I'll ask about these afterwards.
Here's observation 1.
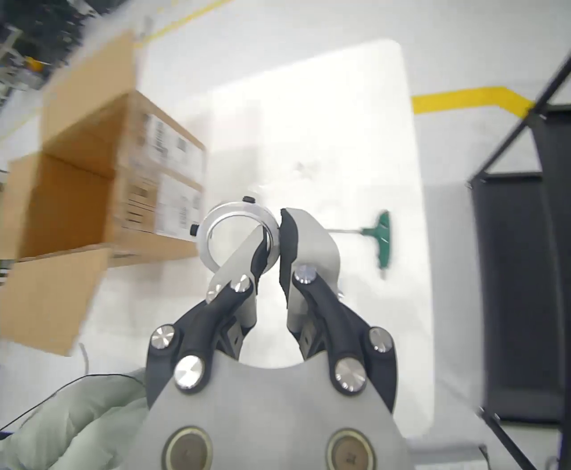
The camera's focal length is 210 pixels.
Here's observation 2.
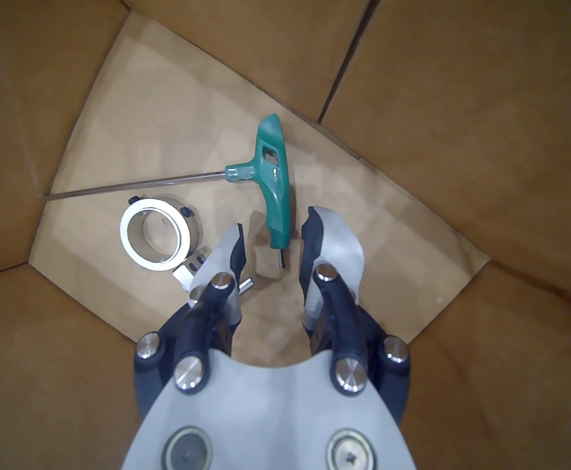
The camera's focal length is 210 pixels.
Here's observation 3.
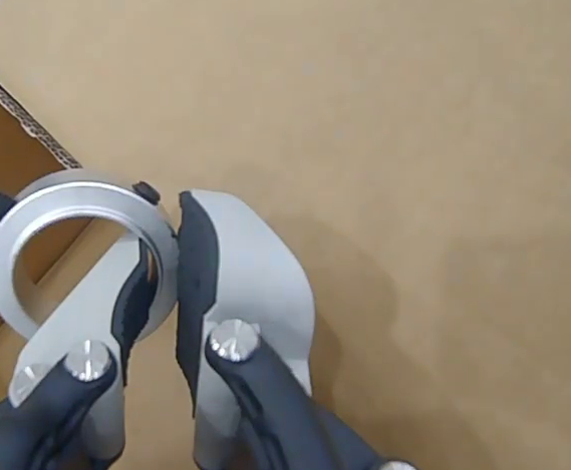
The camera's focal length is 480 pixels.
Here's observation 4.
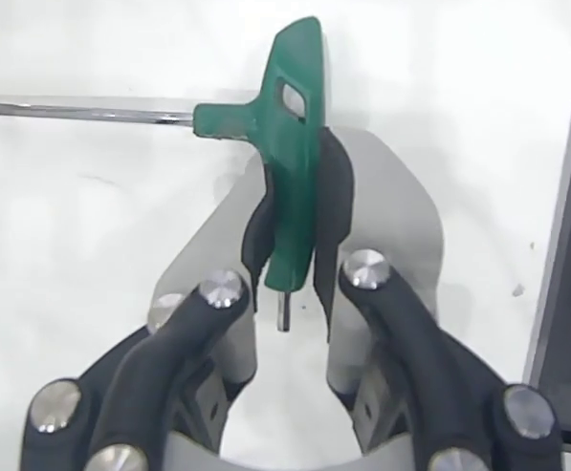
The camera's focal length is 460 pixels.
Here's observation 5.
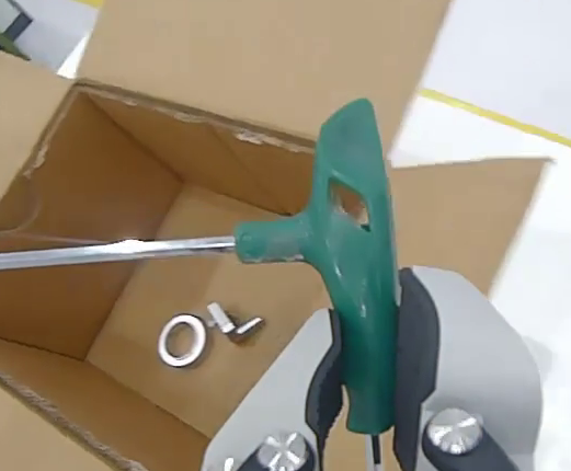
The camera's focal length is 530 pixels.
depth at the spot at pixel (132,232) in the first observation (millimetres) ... 272
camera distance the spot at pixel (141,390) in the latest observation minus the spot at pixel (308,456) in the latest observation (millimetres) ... 438
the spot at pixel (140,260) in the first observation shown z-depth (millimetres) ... 376
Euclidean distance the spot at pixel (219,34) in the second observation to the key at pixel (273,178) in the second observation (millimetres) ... 73
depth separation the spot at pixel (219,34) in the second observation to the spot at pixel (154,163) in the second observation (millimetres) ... 45
